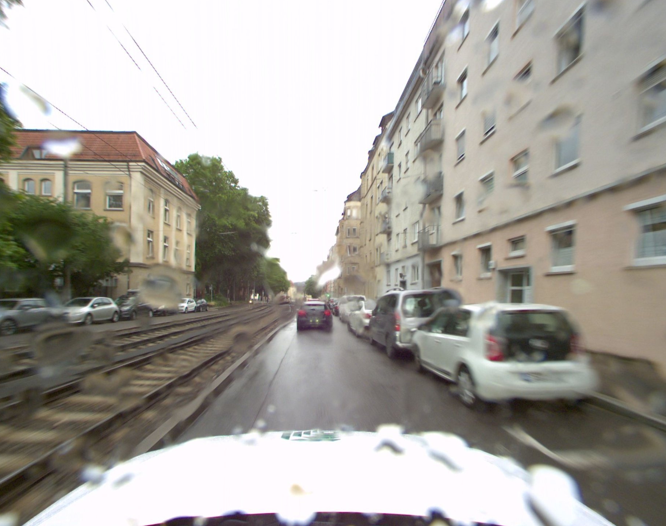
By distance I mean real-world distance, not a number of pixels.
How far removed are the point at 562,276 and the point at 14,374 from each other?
12783mm

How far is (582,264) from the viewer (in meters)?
9.46

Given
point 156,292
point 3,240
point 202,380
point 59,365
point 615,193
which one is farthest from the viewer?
point 156,292

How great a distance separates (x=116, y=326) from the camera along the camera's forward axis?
16351mm

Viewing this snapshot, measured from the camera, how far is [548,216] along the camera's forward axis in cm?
1096

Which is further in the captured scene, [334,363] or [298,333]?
[298,333]

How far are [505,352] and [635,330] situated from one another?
5061 millimetres

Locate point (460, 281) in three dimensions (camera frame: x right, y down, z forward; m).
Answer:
(5.74, 0.90, 16.67)

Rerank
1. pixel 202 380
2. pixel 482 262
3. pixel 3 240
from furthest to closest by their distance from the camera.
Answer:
pixel 3 240 → pixel 482 262 → pixel 202 380

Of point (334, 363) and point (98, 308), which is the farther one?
point (98, 308)

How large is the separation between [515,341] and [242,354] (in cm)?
640

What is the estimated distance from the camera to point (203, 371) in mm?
7253

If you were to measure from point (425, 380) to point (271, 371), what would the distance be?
3074 millimetres

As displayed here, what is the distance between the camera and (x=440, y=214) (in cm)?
2009

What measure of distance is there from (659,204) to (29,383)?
1210cm

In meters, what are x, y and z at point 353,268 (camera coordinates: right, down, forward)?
(3.44, 1.07, 64.12)

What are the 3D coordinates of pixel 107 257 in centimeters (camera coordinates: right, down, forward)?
(-1447, -32, 2166)

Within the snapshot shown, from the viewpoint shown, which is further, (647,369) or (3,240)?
(3,240)

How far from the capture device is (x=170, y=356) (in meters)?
8.71

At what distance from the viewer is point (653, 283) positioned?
7.59 meters

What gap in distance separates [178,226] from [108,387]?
134 ft

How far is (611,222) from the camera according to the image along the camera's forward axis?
8.69 meters

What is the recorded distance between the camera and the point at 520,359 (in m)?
4.73
